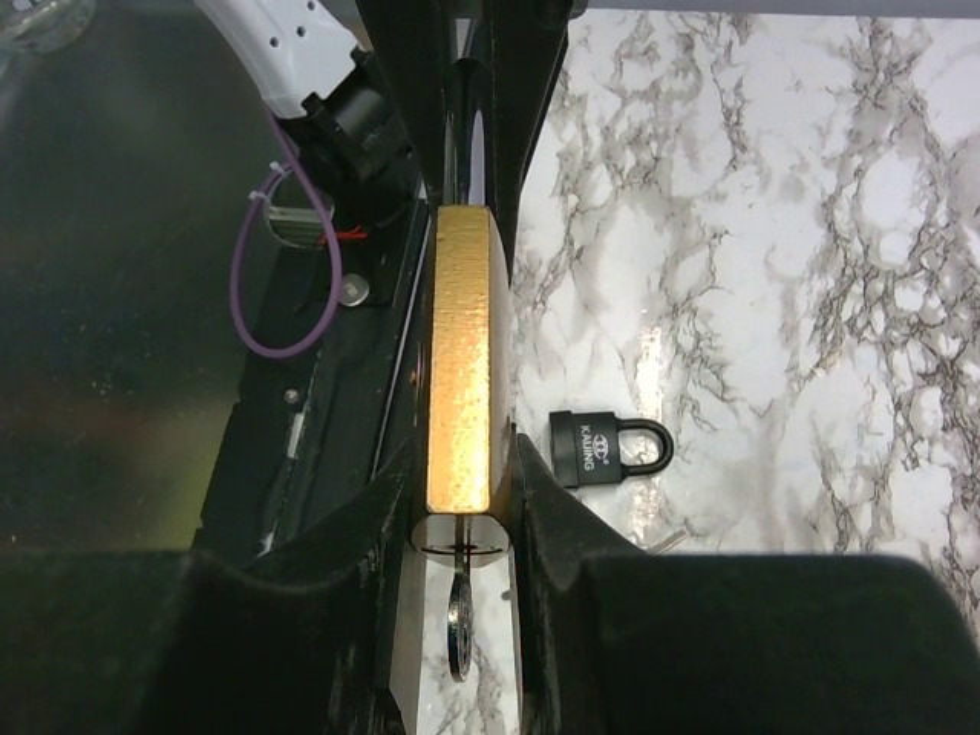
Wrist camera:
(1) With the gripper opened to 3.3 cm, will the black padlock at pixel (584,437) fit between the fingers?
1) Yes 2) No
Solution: 2
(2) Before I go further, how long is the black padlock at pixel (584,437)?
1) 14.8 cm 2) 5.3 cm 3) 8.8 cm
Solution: 3
